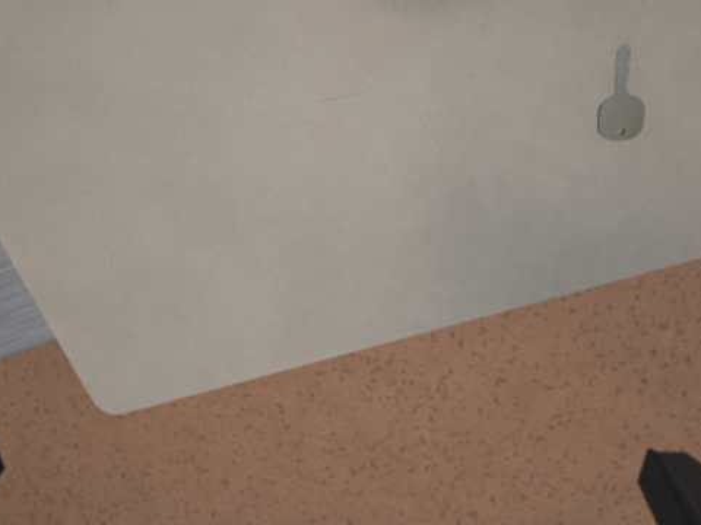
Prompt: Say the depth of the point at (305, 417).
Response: 123.0 centimeters.

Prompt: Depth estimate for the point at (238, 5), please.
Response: 30.9 centimeters.

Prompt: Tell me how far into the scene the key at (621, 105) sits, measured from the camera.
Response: 29.3 centimeters.

